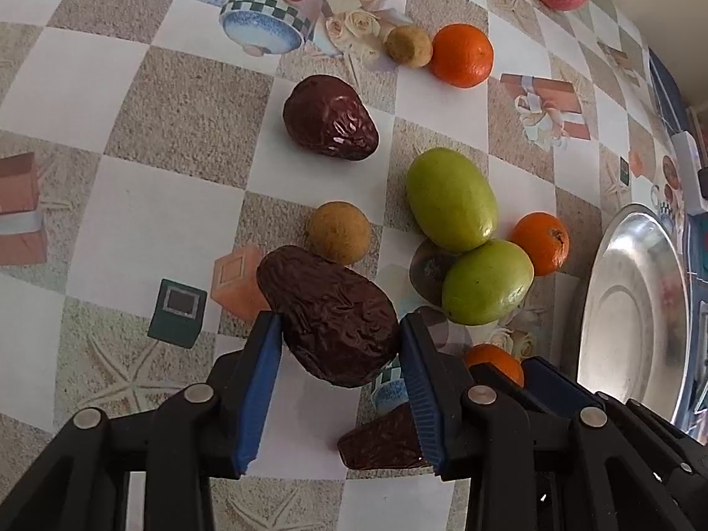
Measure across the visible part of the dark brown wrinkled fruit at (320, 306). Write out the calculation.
True size: about 5.5 cm
Opposite edges: (268, 254), (381, 368)
Size in the image = sqrt((381 - 268)^2 + (368 - 254)^2) = 161 px
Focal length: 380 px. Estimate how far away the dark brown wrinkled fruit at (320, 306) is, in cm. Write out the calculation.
Depth = focal length * true size / size in the image = 380 * 5.5 / 161 = 13.0 cm
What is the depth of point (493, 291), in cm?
15.4
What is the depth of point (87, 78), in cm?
14.0
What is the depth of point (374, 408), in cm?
15.7
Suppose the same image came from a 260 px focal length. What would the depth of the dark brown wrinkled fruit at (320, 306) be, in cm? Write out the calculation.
Depth = focal length * true size / size in the image = 260 * 5.5 / 161 = 8.9 cm
